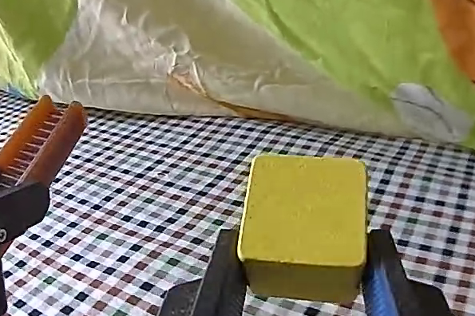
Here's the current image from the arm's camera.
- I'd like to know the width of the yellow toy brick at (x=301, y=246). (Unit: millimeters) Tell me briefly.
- The real-world width of the yellow toy brick at (x=301, y=246) is close to 27 mm.
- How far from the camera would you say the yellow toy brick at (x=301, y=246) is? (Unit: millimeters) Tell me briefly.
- In camera coordinates, the yellow toy brick at (x=301, y=246) has a depth of 100 mm.
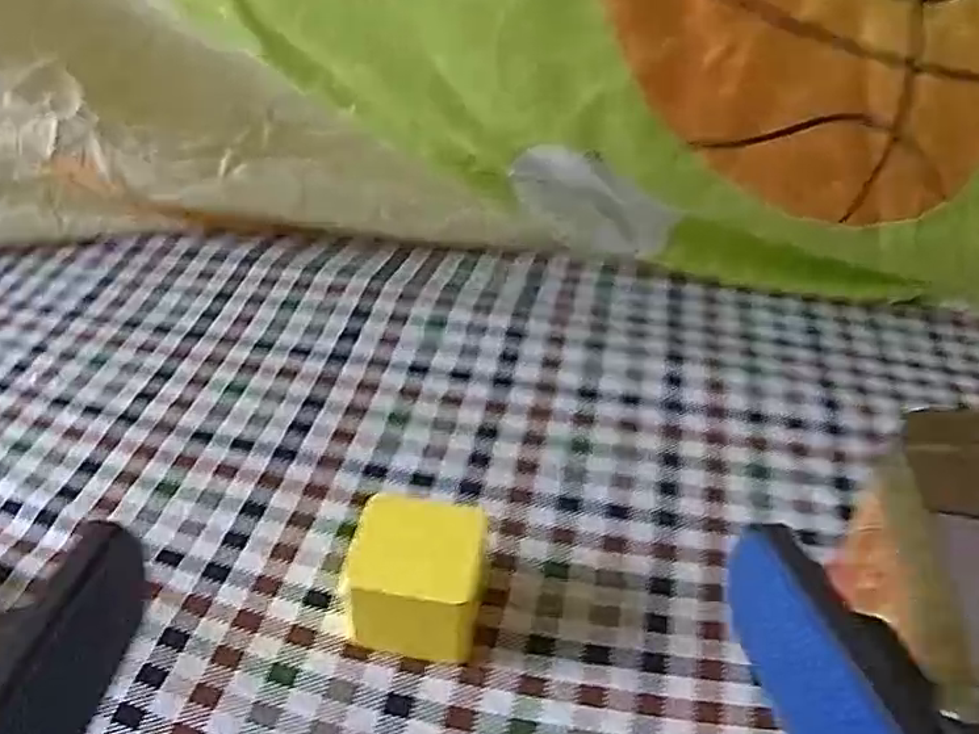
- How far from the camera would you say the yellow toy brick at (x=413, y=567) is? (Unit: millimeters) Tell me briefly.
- In camera coordinates, the yellow toy brick at (x=413, y=567) has a depth of 169 mm.
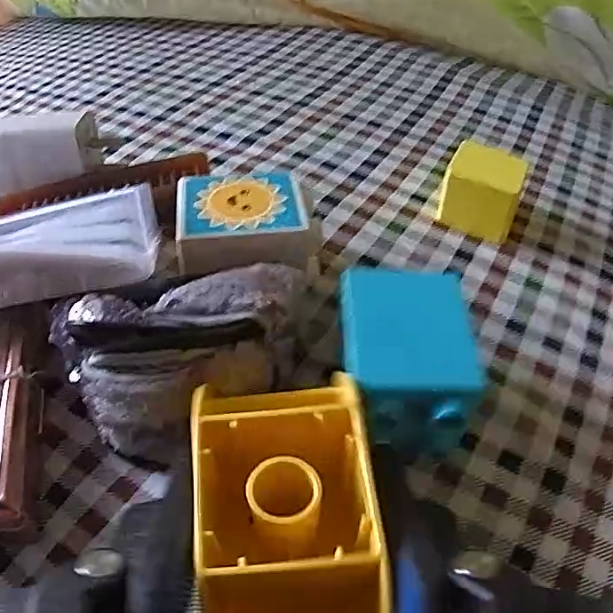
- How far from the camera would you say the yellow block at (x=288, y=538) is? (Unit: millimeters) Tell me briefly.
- In camera coordinates, the yellow block at (x=288, y=538) has a depth of 97 mm.
